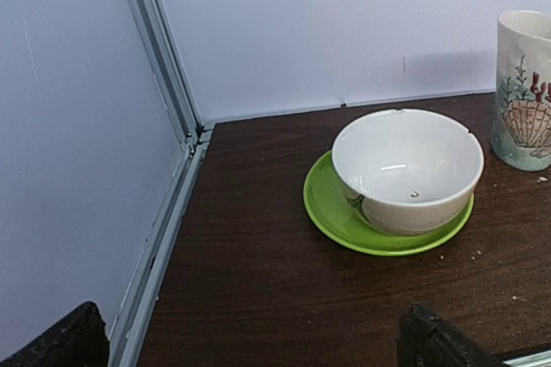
If the shell mug were shoved to the right across the picture, would it head toward the edge or the middle? the edge
If the shell mug were pushed sideways toward the image's middle, would it go right or left? left
